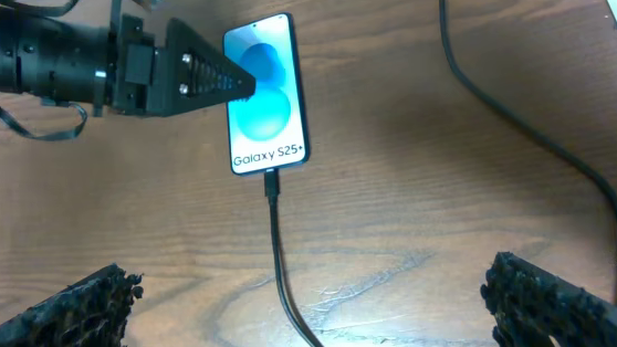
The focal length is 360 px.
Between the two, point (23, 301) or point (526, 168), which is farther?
point (23, 301)

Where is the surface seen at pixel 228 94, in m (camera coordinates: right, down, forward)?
(-0.061, -0.060, 0.271)

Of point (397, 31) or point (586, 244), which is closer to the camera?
point (586, 244)

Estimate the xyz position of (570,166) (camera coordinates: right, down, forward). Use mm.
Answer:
(194, -5, 270)

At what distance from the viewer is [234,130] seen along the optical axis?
0.34m

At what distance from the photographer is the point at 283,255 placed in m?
0.31

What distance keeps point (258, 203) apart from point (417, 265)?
5.66 inches

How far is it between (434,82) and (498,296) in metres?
0.25

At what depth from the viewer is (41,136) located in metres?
0.41

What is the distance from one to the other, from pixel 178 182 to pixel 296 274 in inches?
5.83

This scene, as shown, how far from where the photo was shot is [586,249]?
0.844 ft

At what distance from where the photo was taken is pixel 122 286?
8.8cm

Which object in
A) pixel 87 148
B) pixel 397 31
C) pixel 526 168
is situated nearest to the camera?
pixel 526 168

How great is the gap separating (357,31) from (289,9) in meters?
0.08

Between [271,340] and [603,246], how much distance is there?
255mm

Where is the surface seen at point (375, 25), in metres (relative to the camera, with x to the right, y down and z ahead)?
(0.062, -0.138, 0.333)

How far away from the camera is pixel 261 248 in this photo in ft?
1.03

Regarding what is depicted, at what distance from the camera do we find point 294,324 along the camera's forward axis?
0.29 m

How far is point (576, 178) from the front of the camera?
0.878ft

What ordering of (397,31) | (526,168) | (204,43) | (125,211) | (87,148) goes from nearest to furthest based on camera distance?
(204,43)
(526,168)
(397,31)
(125,211)
(87,148)

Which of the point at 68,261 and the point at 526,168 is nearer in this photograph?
the point at 526,168

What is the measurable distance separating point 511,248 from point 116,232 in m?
0.35

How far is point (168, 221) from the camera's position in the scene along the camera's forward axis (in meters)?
0.34
